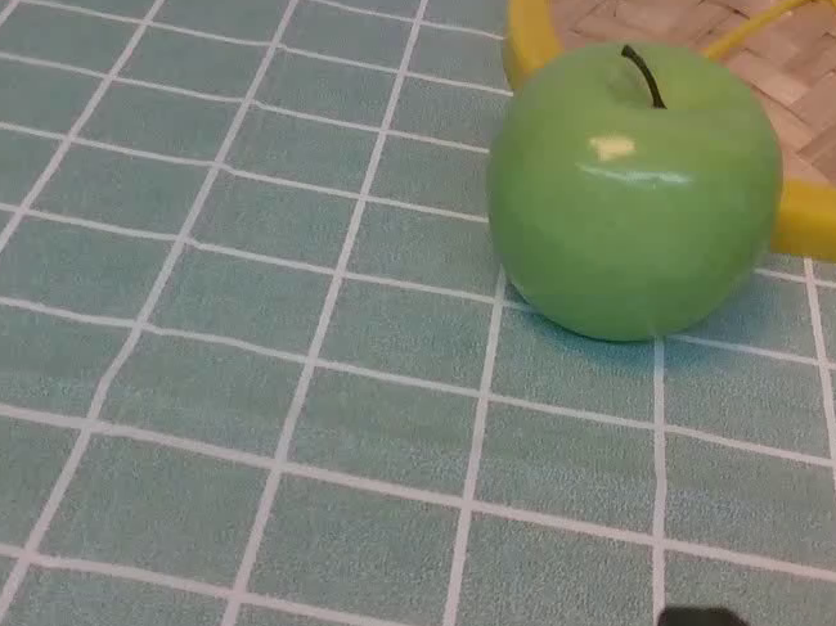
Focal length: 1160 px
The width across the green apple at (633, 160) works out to 0.078 meters.
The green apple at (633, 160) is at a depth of 0.294 meters.
